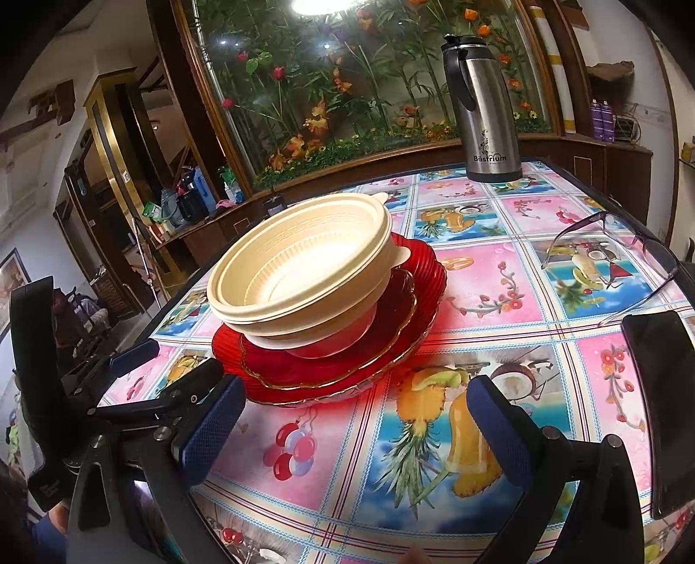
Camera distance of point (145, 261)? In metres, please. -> approximately 1.868 m
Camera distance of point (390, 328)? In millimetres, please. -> approximately 188 mm
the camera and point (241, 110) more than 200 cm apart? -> no
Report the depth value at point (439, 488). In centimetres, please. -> approximately 11.3 cm
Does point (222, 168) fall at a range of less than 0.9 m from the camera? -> no
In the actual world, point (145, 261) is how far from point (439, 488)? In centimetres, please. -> approximately 266.3 cm
